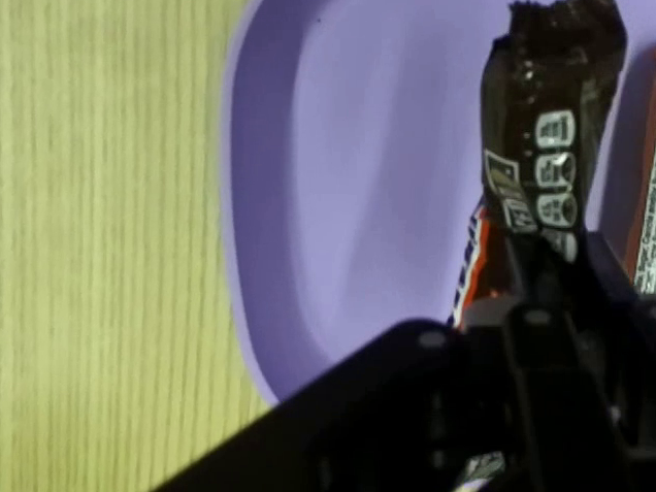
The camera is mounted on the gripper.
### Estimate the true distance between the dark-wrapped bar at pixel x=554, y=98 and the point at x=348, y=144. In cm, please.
About 11.9 cm

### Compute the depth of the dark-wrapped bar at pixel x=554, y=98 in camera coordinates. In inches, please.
About 5.3 in

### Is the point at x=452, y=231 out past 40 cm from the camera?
No

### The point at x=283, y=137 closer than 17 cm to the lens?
No

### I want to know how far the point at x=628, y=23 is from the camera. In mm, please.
About 227 mm

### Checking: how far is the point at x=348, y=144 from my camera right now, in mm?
About 249 mm

